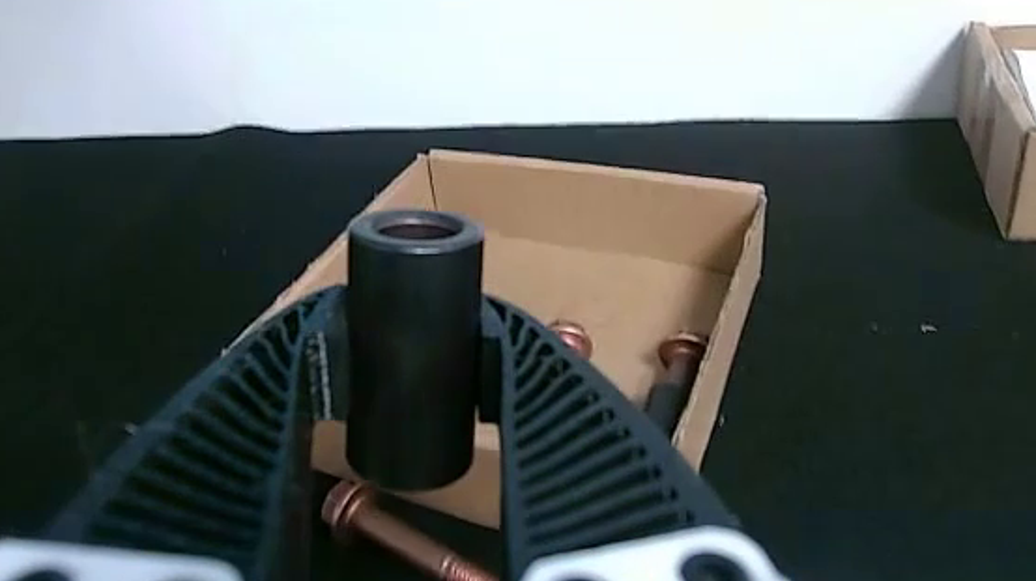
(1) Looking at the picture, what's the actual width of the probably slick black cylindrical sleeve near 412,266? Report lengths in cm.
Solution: about 1.8 cm
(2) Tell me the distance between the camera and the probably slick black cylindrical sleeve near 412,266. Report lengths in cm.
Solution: about 11.8 cm
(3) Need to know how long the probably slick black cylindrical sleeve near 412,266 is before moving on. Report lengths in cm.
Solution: about 4.1 cm
